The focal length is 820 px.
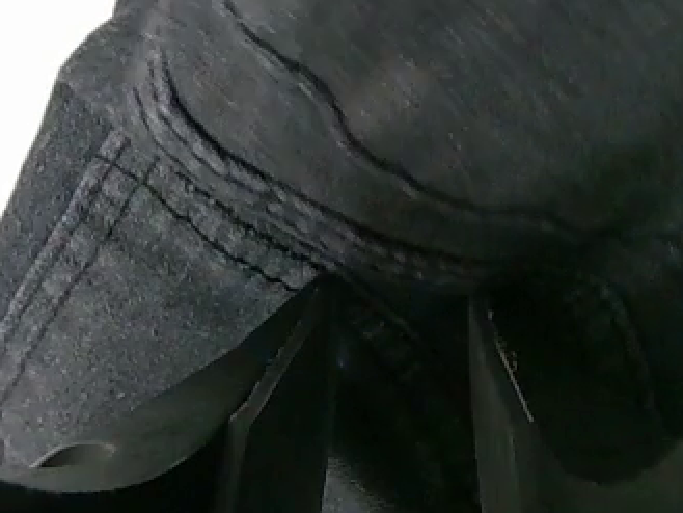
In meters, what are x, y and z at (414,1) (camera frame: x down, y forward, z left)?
(-0.035, 0.110, -0.010)

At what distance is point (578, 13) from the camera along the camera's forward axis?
103 mm

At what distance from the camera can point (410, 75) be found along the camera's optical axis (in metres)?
0.114

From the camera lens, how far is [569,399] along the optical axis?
89 mm

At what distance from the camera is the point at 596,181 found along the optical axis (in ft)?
0.366

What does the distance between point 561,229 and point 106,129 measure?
7.5cm

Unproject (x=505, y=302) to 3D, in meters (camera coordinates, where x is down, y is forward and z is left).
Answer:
(0.007, 0.125, -0.025)

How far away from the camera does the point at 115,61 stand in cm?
13.6

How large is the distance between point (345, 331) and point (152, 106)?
4.8 cm

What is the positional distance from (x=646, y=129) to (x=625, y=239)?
18 millimetres

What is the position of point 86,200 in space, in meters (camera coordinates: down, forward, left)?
(-0.010, 0.143, 0.043)

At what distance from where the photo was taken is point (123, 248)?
0.144 metres

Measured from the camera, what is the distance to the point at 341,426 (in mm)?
143

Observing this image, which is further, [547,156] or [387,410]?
[387,410]

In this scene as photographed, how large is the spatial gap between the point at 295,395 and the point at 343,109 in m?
0.042

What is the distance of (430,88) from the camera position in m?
0.114

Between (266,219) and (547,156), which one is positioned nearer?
(547,156)

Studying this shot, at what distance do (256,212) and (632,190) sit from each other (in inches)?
2.31

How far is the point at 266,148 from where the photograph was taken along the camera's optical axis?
0.420ft

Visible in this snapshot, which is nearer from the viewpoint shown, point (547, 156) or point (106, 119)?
point (547, 156)

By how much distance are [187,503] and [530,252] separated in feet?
0.237
